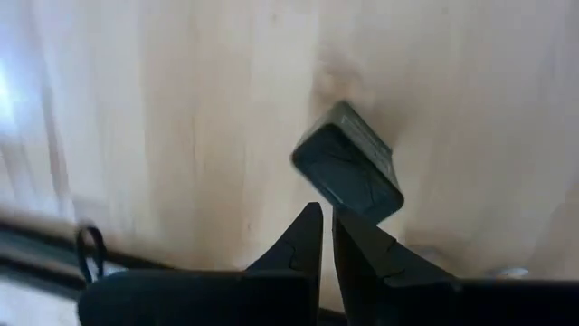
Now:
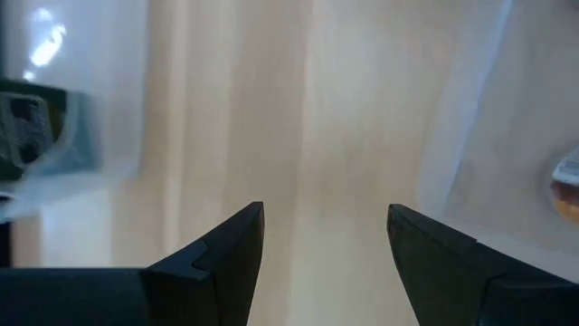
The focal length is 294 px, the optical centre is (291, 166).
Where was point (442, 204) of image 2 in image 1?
out of view
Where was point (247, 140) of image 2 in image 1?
out of view
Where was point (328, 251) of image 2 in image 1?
out of view
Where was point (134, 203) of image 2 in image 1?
out of view
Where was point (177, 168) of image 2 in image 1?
out of view
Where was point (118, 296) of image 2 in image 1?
on the gripper
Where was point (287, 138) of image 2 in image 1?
out of view
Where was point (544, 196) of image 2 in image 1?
out of view
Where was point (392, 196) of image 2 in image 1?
out of view
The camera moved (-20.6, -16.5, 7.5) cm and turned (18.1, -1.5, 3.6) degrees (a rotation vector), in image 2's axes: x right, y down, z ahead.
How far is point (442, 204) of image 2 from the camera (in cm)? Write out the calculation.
In image 1: out of view, so can't triangulate
Depth ≈ 16.5 cm
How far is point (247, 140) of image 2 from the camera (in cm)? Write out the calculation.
In image 1: out of view, so can't triangulate
Depth ≈ 18.8 cm
